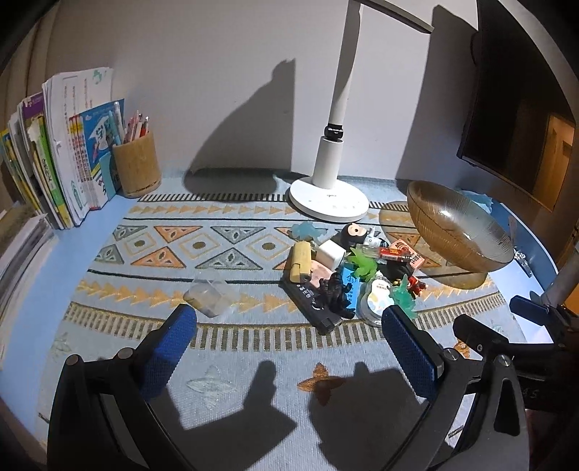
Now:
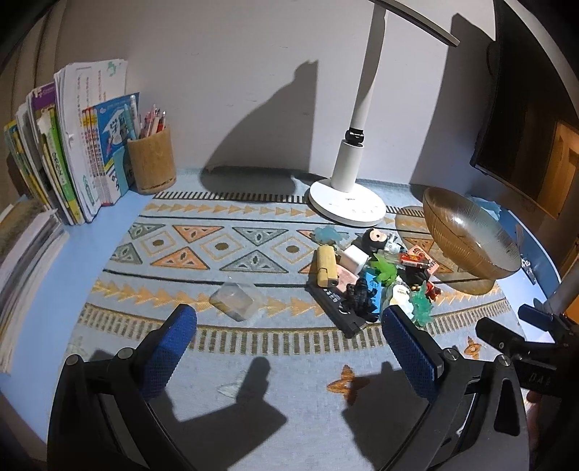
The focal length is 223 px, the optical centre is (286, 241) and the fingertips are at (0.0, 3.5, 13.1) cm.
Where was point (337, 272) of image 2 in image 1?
[311, 267]
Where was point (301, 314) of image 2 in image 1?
[273, 310]
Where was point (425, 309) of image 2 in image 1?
[406, 304]
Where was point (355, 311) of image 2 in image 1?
[329, 306]
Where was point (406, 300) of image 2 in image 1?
[386, 295]
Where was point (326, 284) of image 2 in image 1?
[298, 279]
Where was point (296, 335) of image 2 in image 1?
[267, 331]
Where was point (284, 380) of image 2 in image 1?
[253, 377]
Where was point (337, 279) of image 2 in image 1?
[310, 275]
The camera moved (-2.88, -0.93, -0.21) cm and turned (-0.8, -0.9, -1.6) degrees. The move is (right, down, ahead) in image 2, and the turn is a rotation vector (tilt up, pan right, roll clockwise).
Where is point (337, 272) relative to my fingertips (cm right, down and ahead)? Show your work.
Same point in image 1: (311, 267)
Lens distortion: small
With the camera's turn undone = (311, 267) rotated by (0.8, 0.9, 1.6) degrees = (314, 265)
Disparity in x = 314 − 337 = -23 px
Pixels from centre = 314 − 286 = 28 px
Depth = (focal length × move right − pixels from centre × move ahead) ÷ disparity = (223 × (-2.88) − 28 × (-0.21)) ÷ (-23) = (-642.24 − (-5.88)) ÷ (-23) = -636.36 ÷ (-23) = 27.7 cm
Right of the camera ≈ 6.5 cm
Down from the camera ≈ 3.8 cm
From the fingertips = (right, down, depth) − fingertips = (6.5, 3.8, 27.7) − (0.0, 3.5, 13.1) = (6.5, 0.3, 14.6) cm
Between the fingers? no
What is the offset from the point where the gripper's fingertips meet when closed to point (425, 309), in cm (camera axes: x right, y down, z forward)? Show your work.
Same point in image 1: (406, 304)
Lens distortion: too large to triangulate
Depth ≈ 23.4 cm
Right of the camera ≈ 17.5 cm
Down from the camera ≈ 8.5 cm
From the fingertips = (right, down, depth) − fingertips = (17.5, 8.5, 23.4) − (0.0, 3.5, 13.1) = (17.5, 5.0, 10.3) cm
Between the fingers? no
